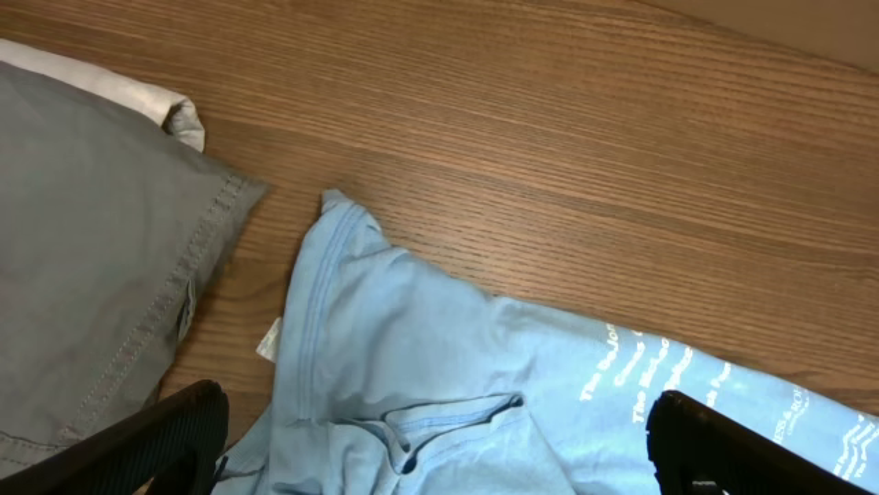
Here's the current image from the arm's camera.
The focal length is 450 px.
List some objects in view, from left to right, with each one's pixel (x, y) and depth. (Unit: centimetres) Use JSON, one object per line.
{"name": "white cloth", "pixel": [172, 110], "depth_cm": 25.1}
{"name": "light blue shirt", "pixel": [396, 373], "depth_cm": 28.4}

